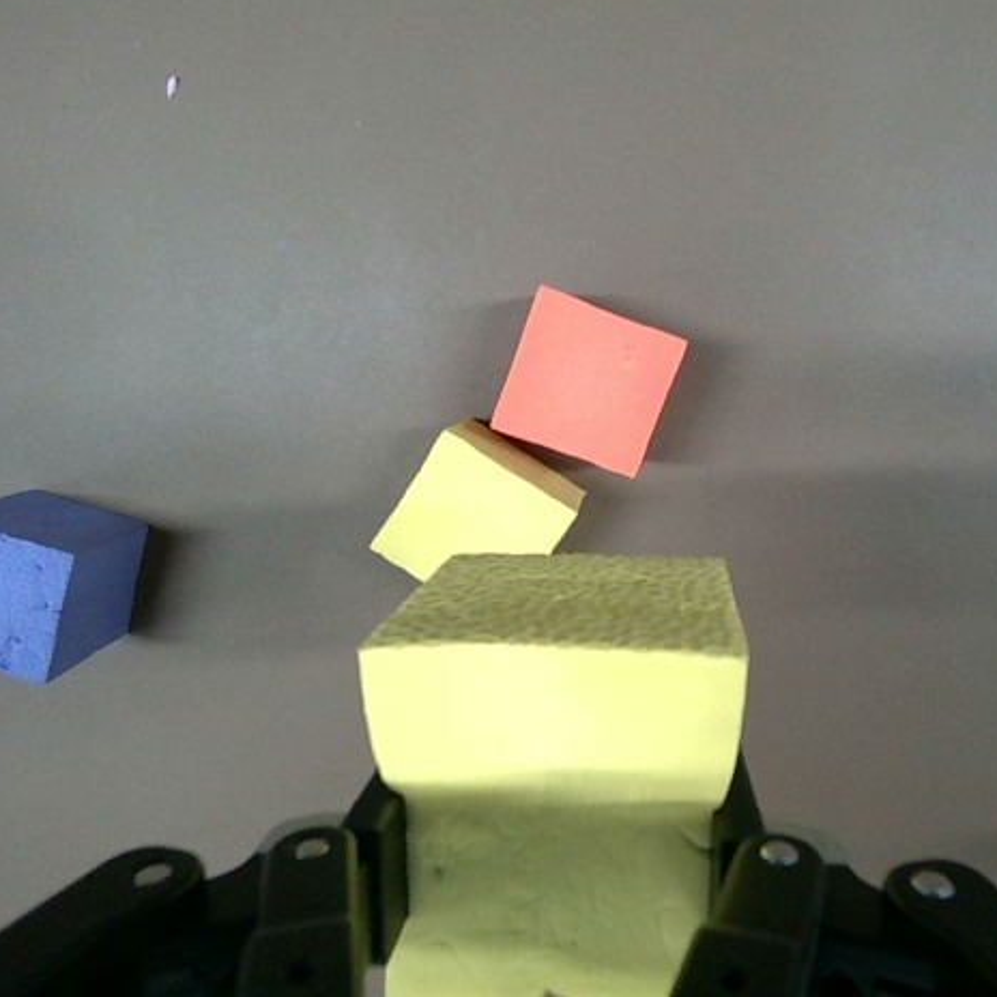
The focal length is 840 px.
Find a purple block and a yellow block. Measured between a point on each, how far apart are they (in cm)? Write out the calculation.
Purple block: pixel (26, 585), depth: about 34.3 cm
Yellow block: pixel (553, 675), depth: about 12.3 cm
Gap in the image plane: about 23.7 cm
Depth gap = 34.3 - 12.3 = 22.0 cm
Distance = sqrt(gap in the image plane^2 + depth gap^2) = sqrt(23.7^2 + 22.0^2) = 32.3 cm
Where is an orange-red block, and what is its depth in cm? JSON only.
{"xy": [591, 379], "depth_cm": 32.9}
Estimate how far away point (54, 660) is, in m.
0.351
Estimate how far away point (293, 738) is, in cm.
41.8
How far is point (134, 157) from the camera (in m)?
0.371
